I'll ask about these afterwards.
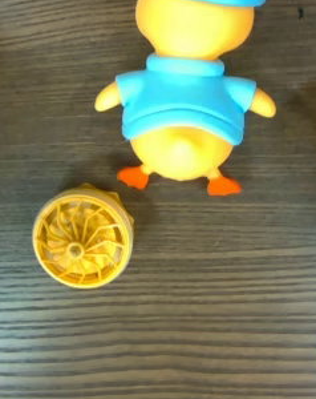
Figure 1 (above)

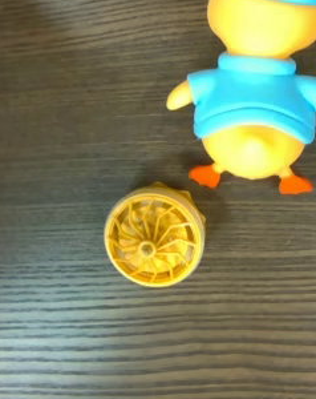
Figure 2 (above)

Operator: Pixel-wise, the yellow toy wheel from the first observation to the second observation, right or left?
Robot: Right
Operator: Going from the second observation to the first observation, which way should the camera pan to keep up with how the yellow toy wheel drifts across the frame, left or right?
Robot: Left
